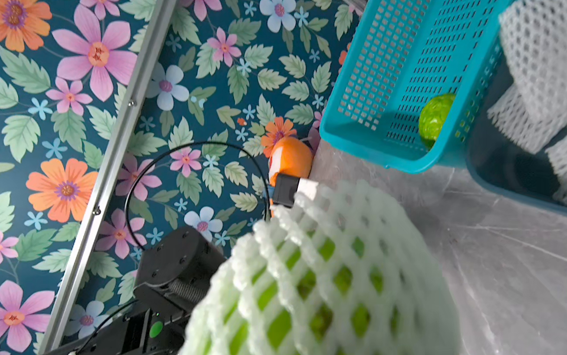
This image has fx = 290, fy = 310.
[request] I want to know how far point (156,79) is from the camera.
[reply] ~64.2 centimeters.
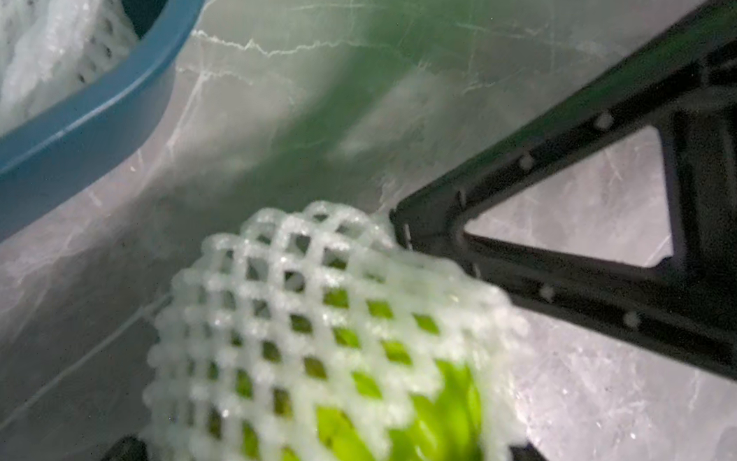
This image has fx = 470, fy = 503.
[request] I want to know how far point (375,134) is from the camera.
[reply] ~17.7 centimeters.
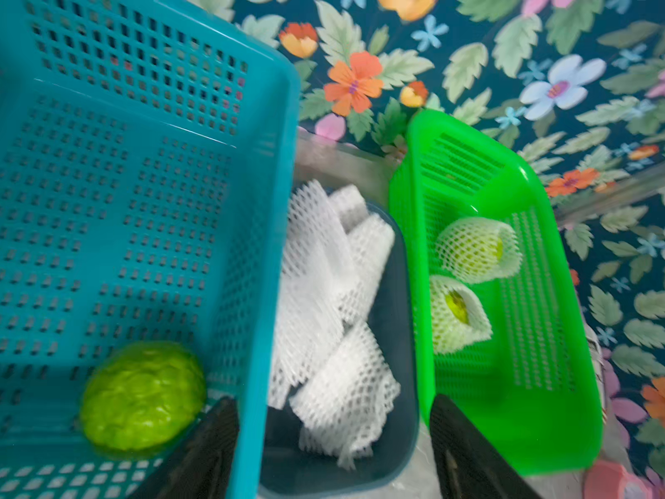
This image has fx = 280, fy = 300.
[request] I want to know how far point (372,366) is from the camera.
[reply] ~27.9 centimeters.
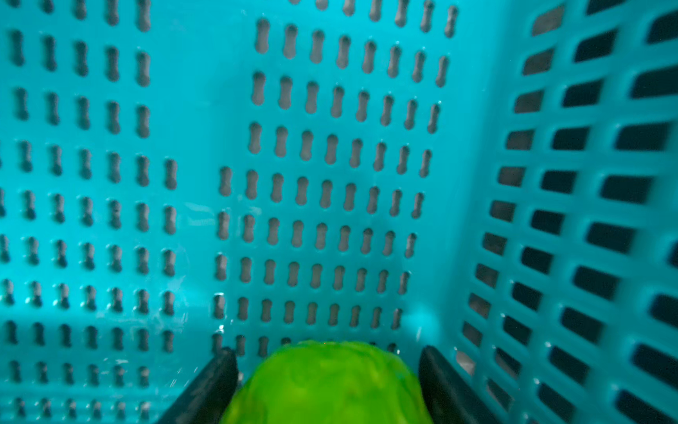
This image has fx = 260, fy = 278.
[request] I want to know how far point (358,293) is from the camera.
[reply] ~10.5 centimeters.
